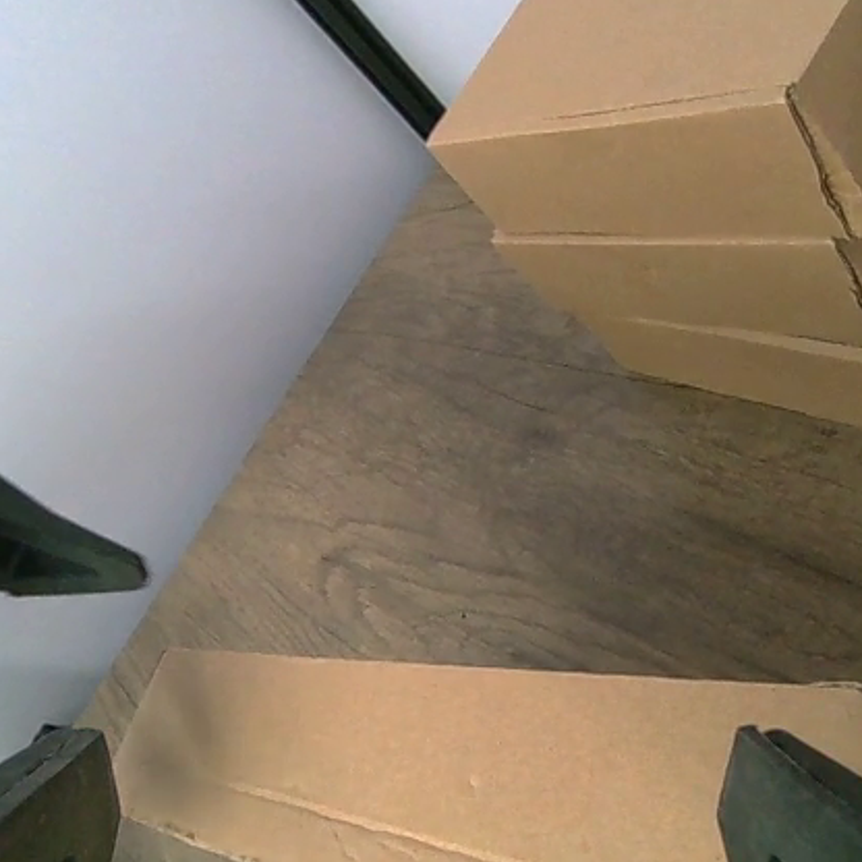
gripper left or right of the box near <684, 112>?
left
Quick question: up or down in the image to get the gripper away from the box near <684, 112>?
down
